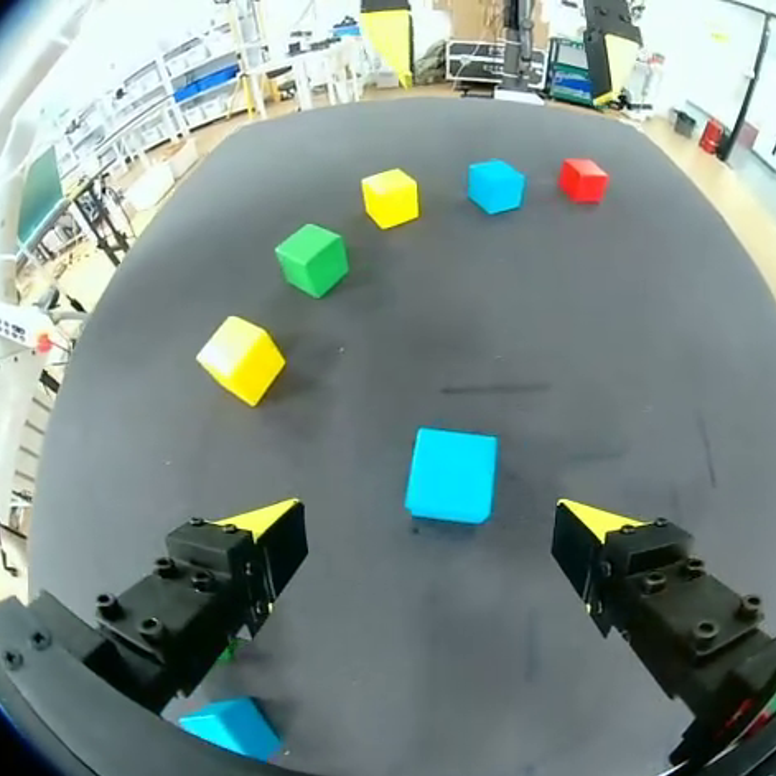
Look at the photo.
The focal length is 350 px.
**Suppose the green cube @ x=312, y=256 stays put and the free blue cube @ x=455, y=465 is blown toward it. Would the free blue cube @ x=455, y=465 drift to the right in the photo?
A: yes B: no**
B: no

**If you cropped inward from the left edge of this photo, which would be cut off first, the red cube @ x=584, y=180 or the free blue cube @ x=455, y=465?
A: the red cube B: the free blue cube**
B: the free blue cube

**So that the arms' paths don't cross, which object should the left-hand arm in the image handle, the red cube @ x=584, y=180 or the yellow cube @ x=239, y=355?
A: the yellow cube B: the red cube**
A: the yellow cube

